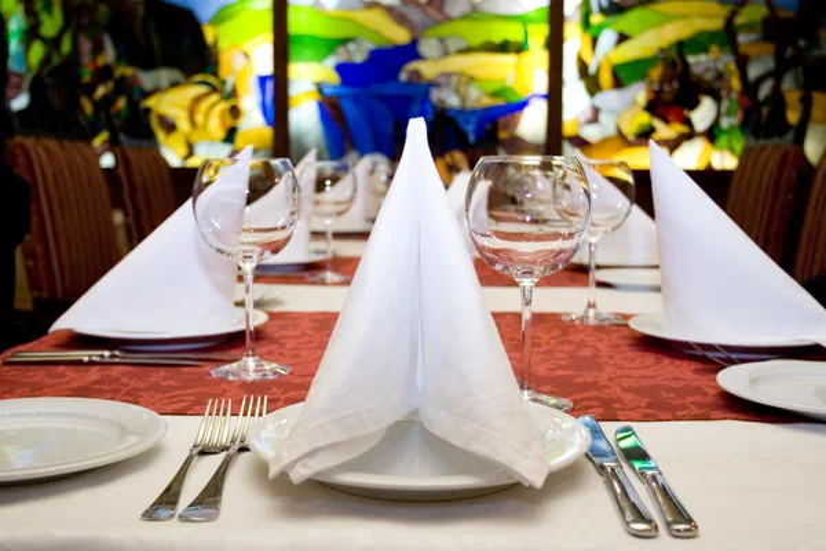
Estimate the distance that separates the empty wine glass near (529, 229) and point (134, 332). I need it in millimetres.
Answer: Around 492 mm.
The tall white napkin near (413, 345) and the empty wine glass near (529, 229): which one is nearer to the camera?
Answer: The tall white napkin is nearer the lens.
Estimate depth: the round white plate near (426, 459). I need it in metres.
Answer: That's 1.106 m.
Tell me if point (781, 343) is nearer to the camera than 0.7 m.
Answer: No.
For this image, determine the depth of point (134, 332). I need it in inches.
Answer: Around 63.1 in.
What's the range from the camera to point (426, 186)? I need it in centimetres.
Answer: Around 118.8 cm.
